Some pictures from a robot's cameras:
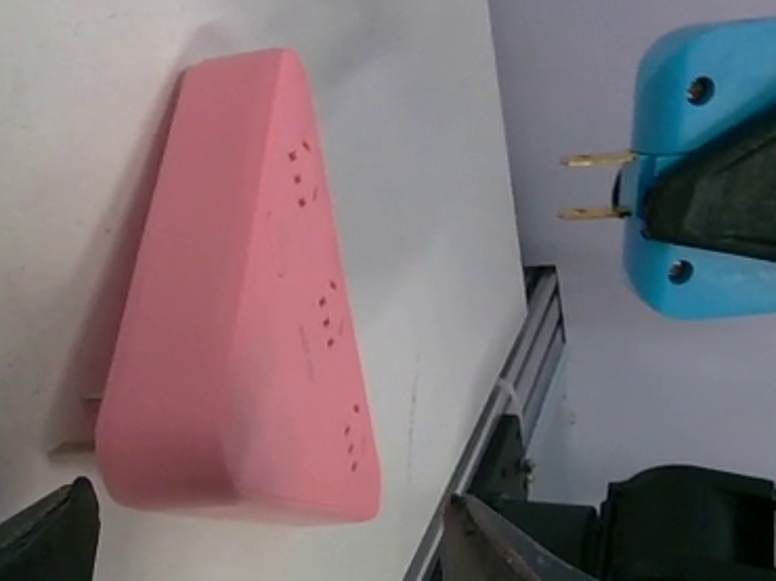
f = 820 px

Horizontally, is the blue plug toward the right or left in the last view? Right
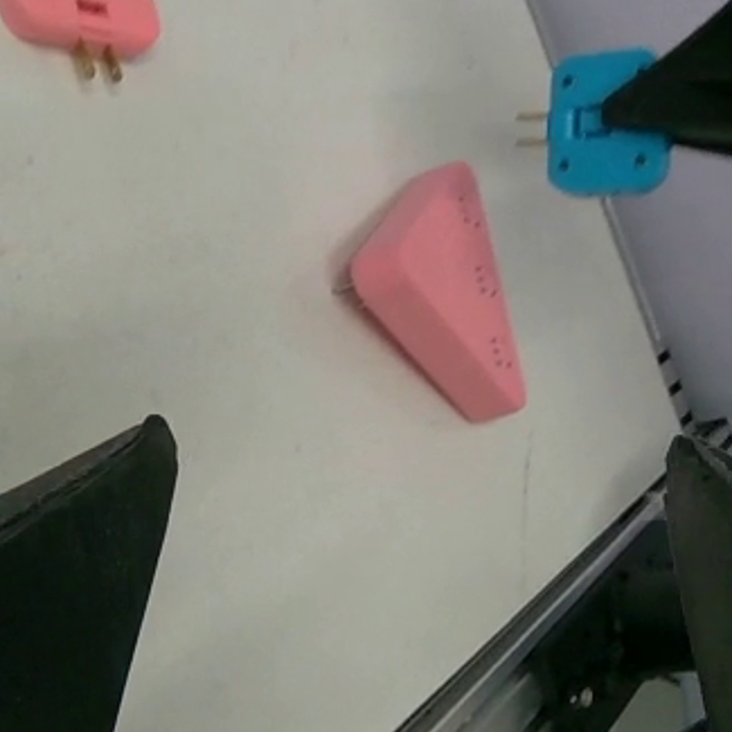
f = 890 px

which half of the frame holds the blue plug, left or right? Right
